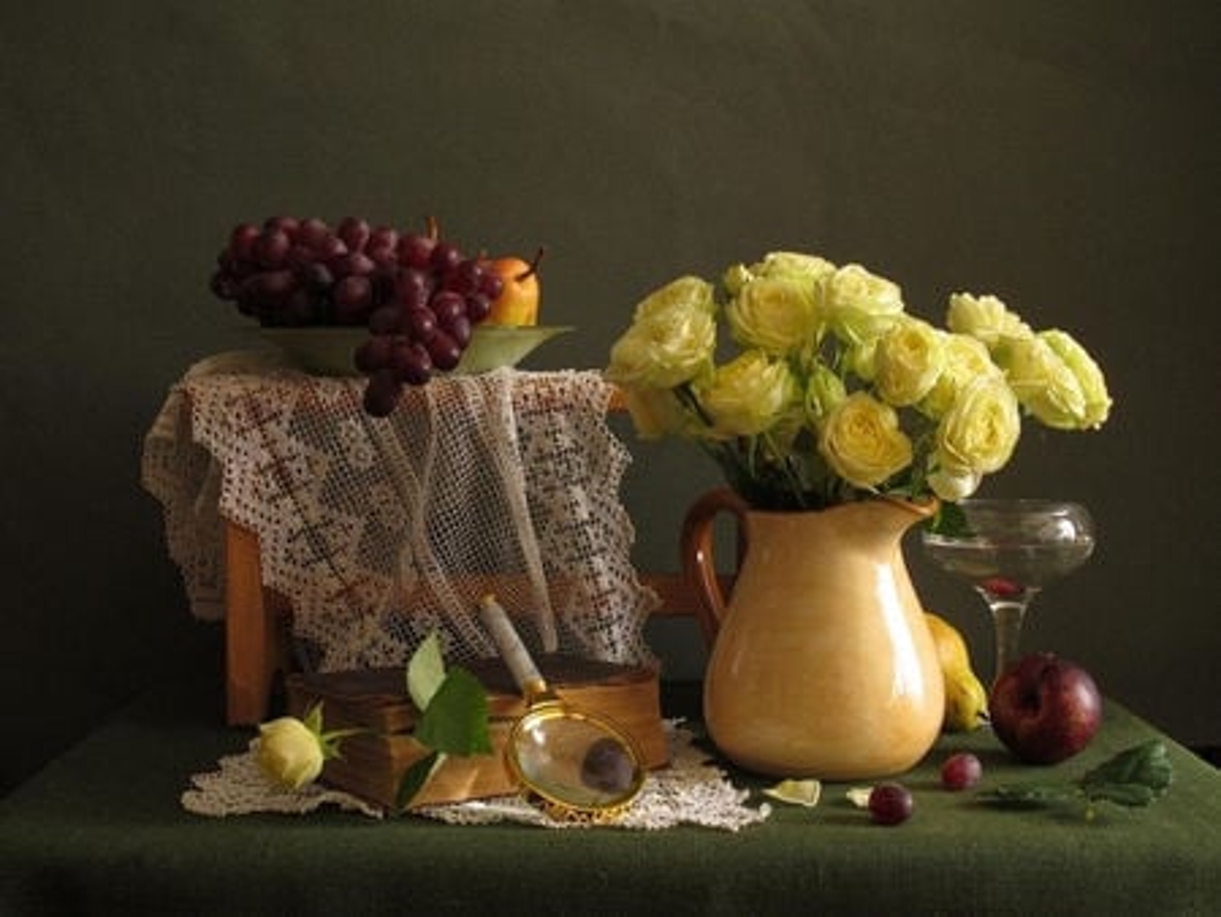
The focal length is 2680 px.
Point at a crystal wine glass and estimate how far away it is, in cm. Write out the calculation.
Pixel: (1013, 557)
Opposite edges: (975, 590), (1075, 503)
Size in the image = sqrt((1075 - 975)^2 + (590 - 503)^2) = 133 px
Physical size: about 8.1 cm
Depth = focal length * physical size / size in the image = 2680 * 8.1 / 133 = 163.2 cm
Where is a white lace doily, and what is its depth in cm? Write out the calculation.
Pixel: (649, 809)
Opposite edges: (183, 798), (769, 809)
Size in the image = sqrt((769 - 183)^2 + (809 - 798)^2) = 586 px
Physical size: about 32.1 cm
Depth = focal length * physical size / size in the image = 2680 * 32.1 / 586 = 146.8 cm
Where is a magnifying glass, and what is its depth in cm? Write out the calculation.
Pixel: (563, 742)
Opposite edges: (481, 600), (611, 820)
Size in the image = sqrt((611 - 481)^2 + (820 - 600)^2) = 256 px
Physical size: about 13.7 cm
Depth = focal length * physical size / size in the image = 2680 * 13.7 / 256 = 143.4 cm
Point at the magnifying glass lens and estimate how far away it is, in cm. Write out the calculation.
Pixel: (576, 761)
Opposite edges: (516, 739), (638, 785)
Size in the image = sqrt((638 - 516)^2 + (785 - 739)^2) = 130 px
Physical size: about 7.0 cm
Depth = focal length * physical size / size in the image = 2680 * 7.0 / 130 = 144.3 cm
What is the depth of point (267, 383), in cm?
164.2
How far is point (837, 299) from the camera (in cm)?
144.9
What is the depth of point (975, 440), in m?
1.43
